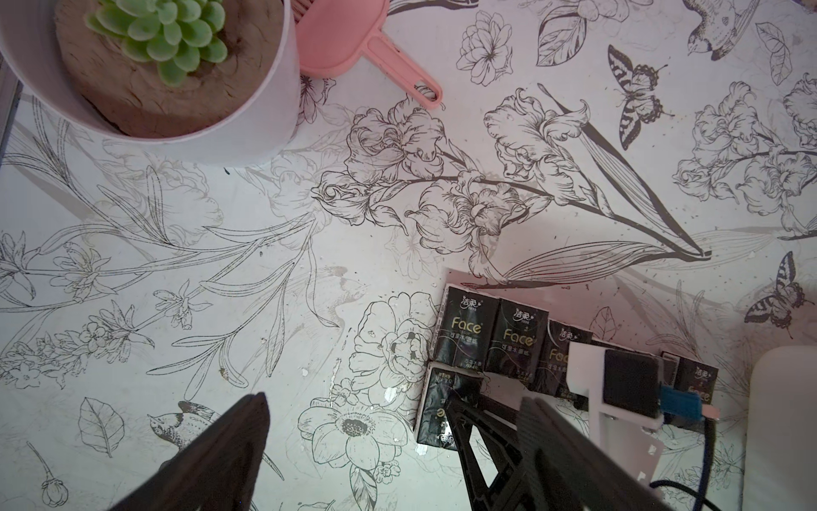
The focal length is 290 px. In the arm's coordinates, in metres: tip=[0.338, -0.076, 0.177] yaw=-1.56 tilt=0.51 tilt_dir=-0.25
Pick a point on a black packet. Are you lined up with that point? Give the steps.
Black packet: at (520, 325)
Going straight down, the gripper lands at: (371, 314)
Error right in the image ≈ 0.129 m
Error up in the image ≈ -0.008 m
Image right, in the arm's axes = (cos(yaw), sin(yaw)) = (cos(-1.56), sin(-1.56)) = (0.011, -1.000)
Image up, in the arm's axes = (-sin(yaw), cos(yaw)) = (1.000, 0.011)
Move = error right × image right + error up × image up = 0.129 × (0.011, -1.000) + (-0.008) × (1.000, 0.011) = (-0.007, -0.129) m
Target = tip + move = (0.338, -0.076) + (-0.007, -0.129) = (0.331, -0.205) m
Length of the move = √((-0.007)² + (-0.129)²) = 0.129 m
Lined up (within 0.02 m)? 0.129 ≥ 0.02, so no
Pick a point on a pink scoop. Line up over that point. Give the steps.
Pink scoop: at (338, 34)
Going straight down, the gripper lands at: (371, 314)
Error right in the image ≈ -0.029 m
Error up in the image ≈ 0.229 m
Image right, in the arm's axes = (cos(yaw), sin(yaw)) = (cos(-1.56), sin(-1.56)) = (0.011, -1.000)
Image up, in the arm's axes = (-sin(yaw), cos(yaw)) = (1.000, 0.011)
Move = error right × image right + error up × image up = -0.029 × (0.011, -1.000) + 0.229 × (1.000, 0.011) = (0.229, 0.032) m
Target = tip + move = (0.338, -0.076) + (0.229, 0.032) = (0.567, -0.044) m
Length of the move = √(0.229² + 0.032²) = 0.231 m
Lined up already (within 0.02 m)? 0.231 ≥ 0.02, so no
